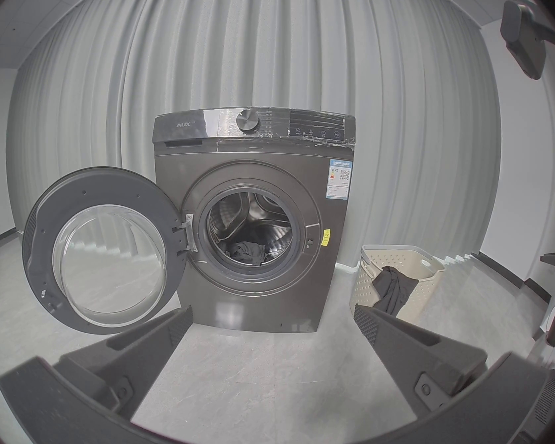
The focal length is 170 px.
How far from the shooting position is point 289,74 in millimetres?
830

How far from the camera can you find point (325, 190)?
48.0 centimetres

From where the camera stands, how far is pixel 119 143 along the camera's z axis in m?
0.814

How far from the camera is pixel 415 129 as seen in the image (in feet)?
2.948

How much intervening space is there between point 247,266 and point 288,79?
1045 millimetres

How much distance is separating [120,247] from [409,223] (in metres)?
1.615

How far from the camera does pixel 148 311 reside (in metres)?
0.362

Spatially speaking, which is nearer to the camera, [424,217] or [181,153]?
[181,153]

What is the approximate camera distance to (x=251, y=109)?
16.07 inches

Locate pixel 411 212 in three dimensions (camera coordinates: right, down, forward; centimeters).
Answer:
(100.7, -6.9, 109.8)

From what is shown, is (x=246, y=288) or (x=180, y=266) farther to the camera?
(x=246, y=288)

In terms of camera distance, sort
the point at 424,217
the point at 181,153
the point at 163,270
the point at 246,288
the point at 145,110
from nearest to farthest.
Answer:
the point at 163,270, the point at 181,153, the point at 246,288, the point at 145,110, the point at 424,217

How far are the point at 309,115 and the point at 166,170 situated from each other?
448 millimetres

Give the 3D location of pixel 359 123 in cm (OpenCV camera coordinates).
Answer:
(52.2, -61.5, 93.3)

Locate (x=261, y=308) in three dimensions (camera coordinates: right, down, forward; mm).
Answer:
(-58, 336, 621)

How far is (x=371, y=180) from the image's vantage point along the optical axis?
3.303 feet

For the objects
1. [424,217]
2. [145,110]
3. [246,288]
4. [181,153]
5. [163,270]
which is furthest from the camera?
[424,217]

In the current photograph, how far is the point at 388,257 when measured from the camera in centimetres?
81.0

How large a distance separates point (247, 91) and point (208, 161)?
27.53 inches

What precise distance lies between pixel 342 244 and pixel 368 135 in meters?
0.761

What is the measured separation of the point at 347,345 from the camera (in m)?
0.629

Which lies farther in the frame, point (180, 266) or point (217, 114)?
point (180, 266)

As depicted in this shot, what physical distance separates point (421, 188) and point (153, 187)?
1.589 meters
